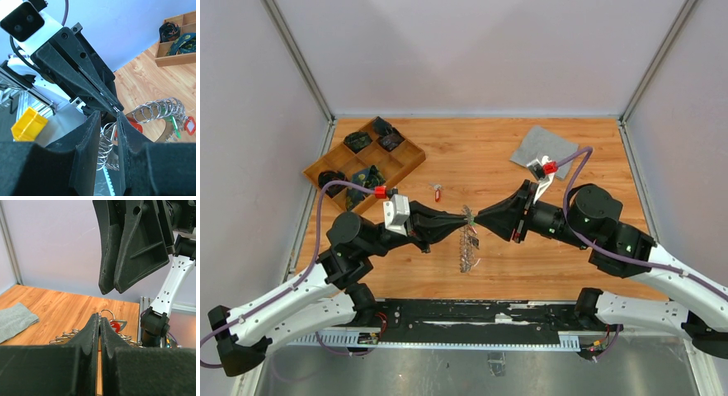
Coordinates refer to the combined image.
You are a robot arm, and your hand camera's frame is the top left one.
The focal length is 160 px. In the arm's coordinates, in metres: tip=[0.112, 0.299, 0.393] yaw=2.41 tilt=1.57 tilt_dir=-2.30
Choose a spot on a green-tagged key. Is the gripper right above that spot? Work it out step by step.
Green-tagged key: at (174, 123)
Where the gripper would land: (183, 188)
Gap right in the picture ≈ 0.046 m (as if seen from straight overhead; perspective puts the point's pixel left of the landing spot)
Gap up in the picture ≈ 0.025 m
Picture right, in the arm's axes = (cos(yaw), sin(yaw)) = (cos(2.41), sin(2.41)) = (-0.744, 0.668)
Picture up, in the arm's axes = (-sin(yaw), cos(yaw)) = (-0.668, -0.744)
Move = gap right × picture right + gap up × picture up = 0.046 × (-0.744, 0.668) + 0.025 × (-0.668, -0.744) = (-0.051, 0.012) m
Target = tip + move = (0.112, 0.299) + (-0.051, 0.012) = (0.061, 0.311) m
Length of the move = √((-0.051)² + 0.012²) = 0.052 m
Lined up (within 0.02 m)? 0.052 ≥ 0.02, so no
